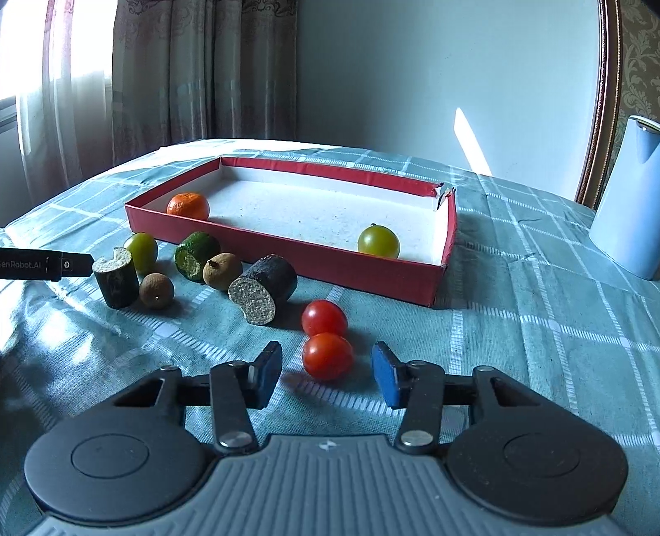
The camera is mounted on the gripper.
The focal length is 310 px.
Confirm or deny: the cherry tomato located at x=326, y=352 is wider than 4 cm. no
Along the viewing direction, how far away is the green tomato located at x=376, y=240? 23.0 cm
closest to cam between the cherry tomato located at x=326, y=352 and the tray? the cherry tomato
